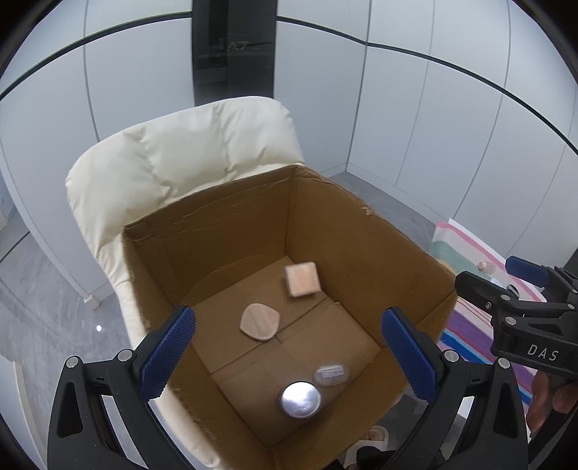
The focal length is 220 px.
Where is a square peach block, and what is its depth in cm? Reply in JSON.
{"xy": [302, 279], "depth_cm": 38.3}
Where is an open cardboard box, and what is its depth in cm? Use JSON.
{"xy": [379, 231], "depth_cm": 26.2}
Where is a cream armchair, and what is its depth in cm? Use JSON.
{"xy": [173, 159], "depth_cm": 35.8}
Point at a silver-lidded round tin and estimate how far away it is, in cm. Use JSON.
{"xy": [301, 400], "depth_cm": 23.2}
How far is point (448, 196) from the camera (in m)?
1.08
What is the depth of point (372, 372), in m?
0.25
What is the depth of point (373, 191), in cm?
145.8
